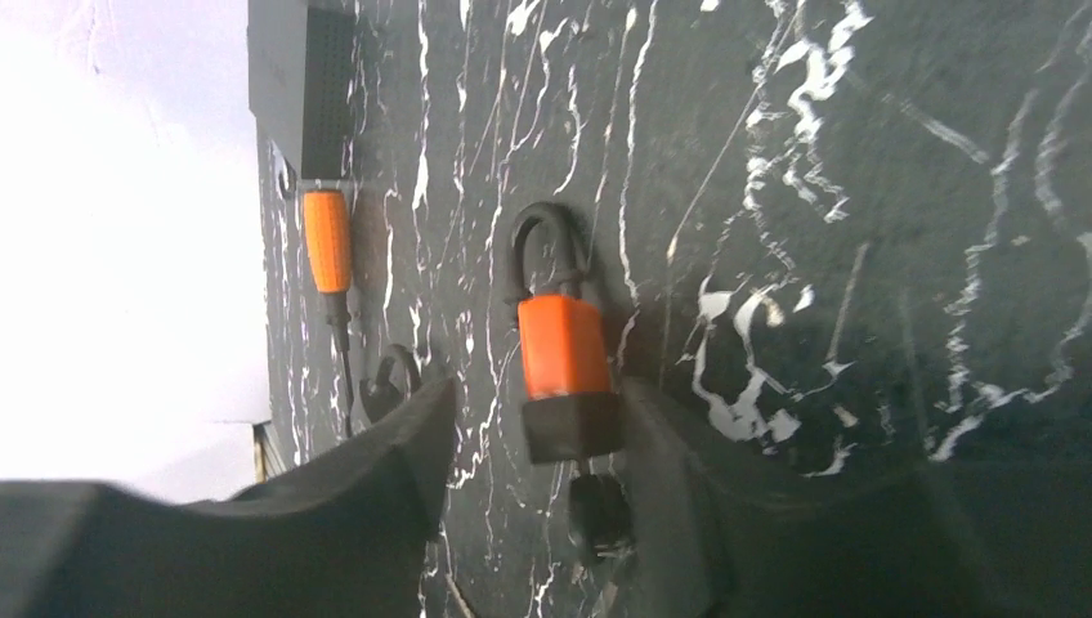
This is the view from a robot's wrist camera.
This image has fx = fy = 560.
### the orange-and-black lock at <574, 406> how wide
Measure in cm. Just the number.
2.4

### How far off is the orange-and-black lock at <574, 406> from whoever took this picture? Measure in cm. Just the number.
14.6

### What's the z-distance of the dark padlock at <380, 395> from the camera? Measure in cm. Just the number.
30.4

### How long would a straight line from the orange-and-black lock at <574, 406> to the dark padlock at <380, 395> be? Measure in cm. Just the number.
18.7

